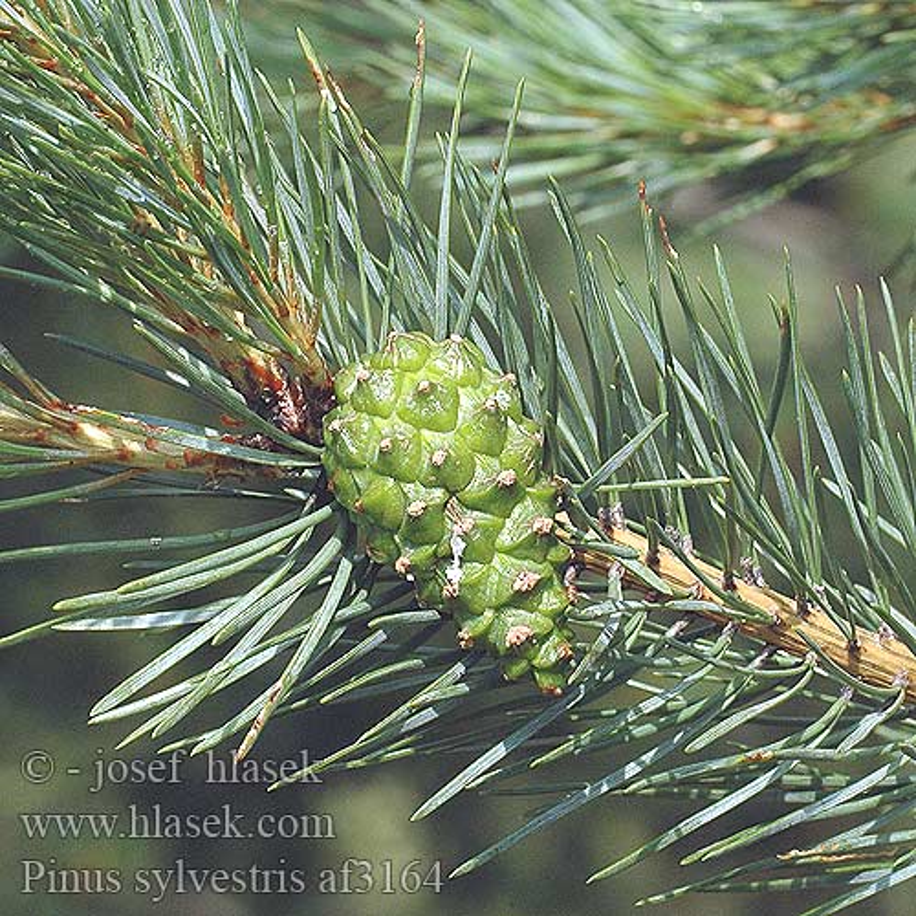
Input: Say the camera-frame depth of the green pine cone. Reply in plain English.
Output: From the lens, the green pine cone is about 23 centimetres away.
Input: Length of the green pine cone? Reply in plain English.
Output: Lengthwise, the green pine cone comes in at around 4 centimetres.
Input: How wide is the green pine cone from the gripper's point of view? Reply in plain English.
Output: To grasp the green pine cone, the gripper must open about 2 centimetres.
